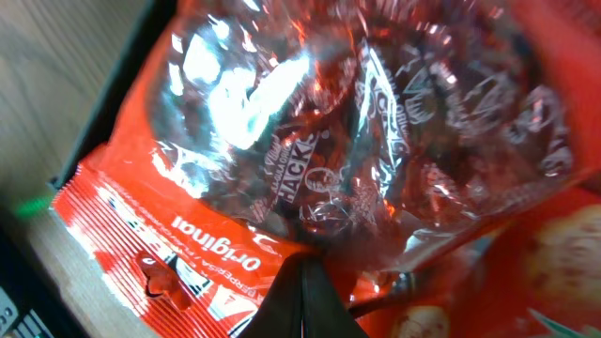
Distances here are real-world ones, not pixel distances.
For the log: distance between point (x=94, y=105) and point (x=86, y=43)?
42 millimeters
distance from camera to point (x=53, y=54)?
221 millimeters
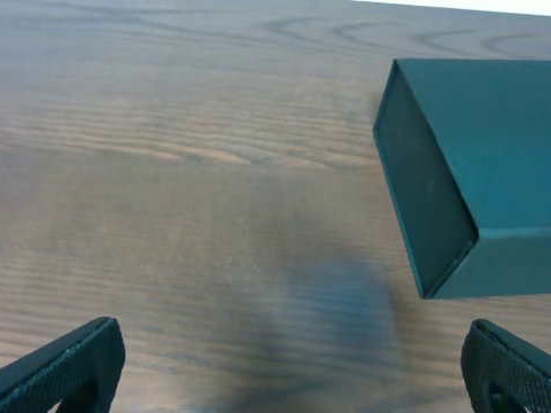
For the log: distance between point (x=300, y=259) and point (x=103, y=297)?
139 millimeters
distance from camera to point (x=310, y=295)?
262 millimeters
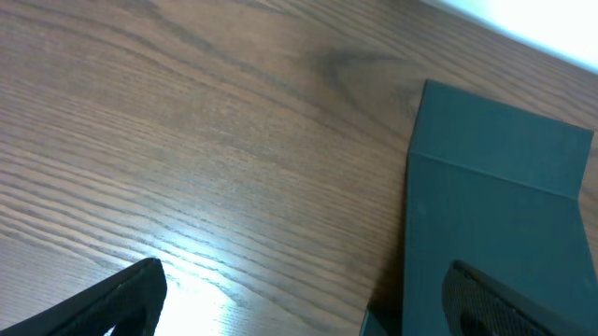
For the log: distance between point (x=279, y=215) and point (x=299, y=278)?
66 millimeters
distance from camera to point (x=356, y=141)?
306 millimeters
